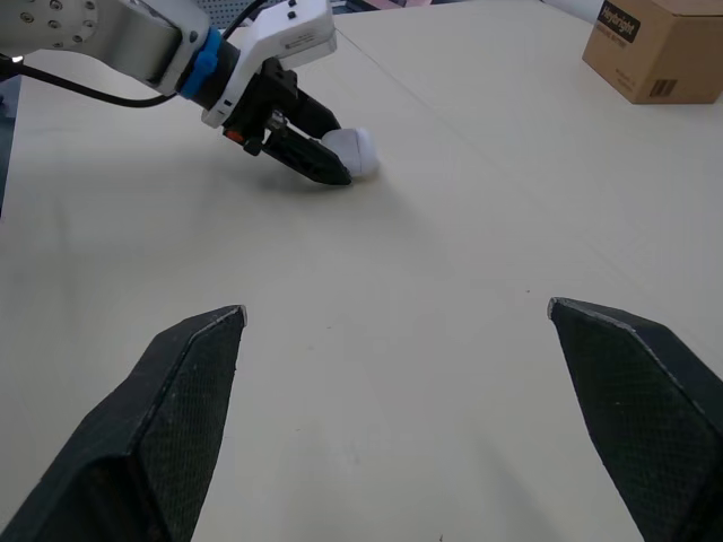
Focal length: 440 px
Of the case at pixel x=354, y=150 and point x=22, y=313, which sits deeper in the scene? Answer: the case at pixel x=354, y=150
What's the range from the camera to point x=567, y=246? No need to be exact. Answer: 324 millimetres
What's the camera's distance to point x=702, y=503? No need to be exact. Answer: 61 millimetres
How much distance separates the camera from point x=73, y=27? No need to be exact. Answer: 259 millimetres
